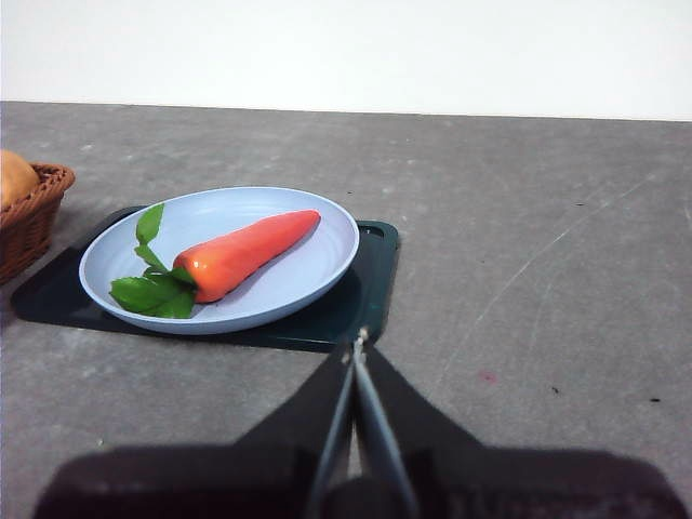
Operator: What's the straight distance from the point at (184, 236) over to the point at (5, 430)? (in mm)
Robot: approx. 193 millimetres
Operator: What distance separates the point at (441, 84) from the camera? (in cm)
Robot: approx. 72.2 centimetres
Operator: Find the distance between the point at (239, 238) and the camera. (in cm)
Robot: approx. 35.2 centimetres
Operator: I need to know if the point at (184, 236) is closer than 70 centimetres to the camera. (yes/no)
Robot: yes
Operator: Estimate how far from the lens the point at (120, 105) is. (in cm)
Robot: approx. 82.0 centimetres
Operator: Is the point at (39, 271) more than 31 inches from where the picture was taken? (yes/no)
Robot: no
